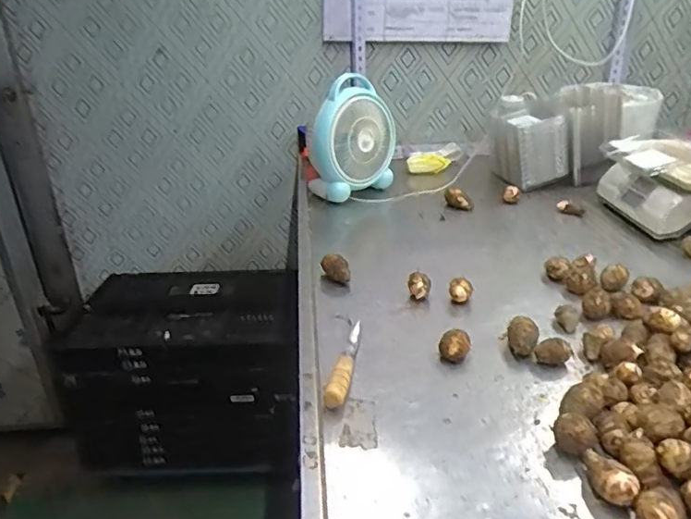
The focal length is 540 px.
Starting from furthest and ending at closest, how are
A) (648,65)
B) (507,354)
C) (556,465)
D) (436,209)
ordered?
(648,65) > (436,209) > (507,354) > (556,465)

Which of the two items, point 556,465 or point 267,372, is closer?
point 556,465

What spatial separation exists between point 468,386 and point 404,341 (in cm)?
12.0

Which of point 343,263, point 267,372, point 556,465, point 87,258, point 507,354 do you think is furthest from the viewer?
point 87,258

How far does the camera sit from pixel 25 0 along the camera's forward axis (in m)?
1.365

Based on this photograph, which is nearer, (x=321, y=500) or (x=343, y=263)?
(x=321, y=500)

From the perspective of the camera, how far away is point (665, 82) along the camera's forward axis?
59.47 inches

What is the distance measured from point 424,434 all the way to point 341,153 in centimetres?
72.7

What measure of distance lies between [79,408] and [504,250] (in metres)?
1.123

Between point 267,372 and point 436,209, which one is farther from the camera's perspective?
point 267,372

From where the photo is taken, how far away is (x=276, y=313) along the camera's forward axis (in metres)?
1.404

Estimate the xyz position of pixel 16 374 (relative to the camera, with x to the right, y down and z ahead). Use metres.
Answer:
(-0.966, 0.336, 1.594)

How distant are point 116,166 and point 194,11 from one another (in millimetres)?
474

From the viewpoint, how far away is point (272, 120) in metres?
1.526

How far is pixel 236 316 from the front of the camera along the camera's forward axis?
1.404 metres

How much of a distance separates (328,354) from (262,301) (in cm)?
77.0

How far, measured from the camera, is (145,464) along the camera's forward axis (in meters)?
1.445

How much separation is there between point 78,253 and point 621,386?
1540mm

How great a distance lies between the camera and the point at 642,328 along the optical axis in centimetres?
70.7

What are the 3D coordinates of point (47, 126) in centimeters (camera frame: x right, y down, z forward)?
(-79.7, -35.6, 144.8)

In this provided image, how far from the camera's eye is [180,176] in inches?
60.27

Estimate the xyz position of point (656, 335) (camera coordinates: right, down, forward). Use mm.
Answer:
(394, 96, 682)

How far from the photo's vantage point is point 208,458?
1428 millimetres
